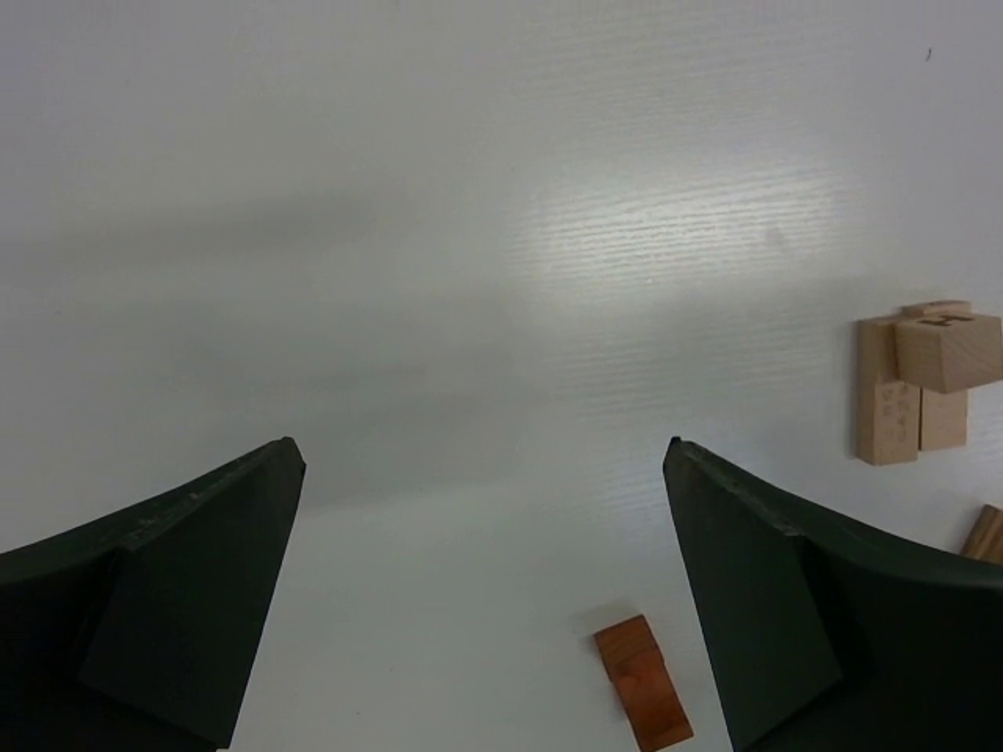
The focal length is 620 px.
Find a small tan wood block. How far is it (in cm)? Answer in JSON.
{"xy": [886, 400], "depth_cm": 30.6}
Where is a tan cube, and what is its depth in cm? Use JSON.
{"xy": [948, 353], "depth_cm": 27.1}
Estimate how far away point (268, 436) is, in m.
0.301
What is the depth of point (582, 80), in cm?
27.7
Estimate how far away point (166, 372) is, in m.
0.291
